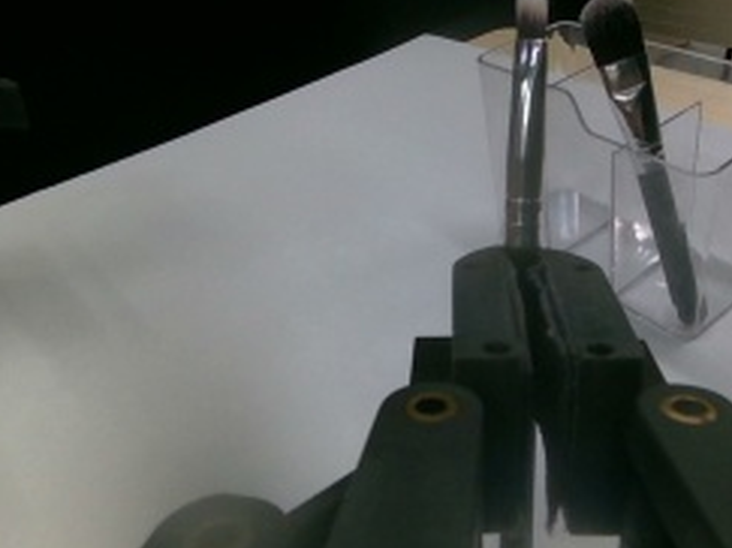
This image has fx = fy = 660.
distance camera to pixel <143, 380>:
13.0 in.
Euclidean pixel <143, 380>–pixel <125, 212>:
6.9 in.
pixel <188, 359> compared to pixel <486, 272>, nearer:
Pixel <486, 272>.
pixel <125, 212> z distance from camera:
18.4 in.
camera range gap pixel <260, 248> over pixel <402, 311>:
2.8 in.
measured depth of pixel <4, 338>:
15.0 in.
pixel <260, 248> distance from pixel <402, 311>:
4.4 in.
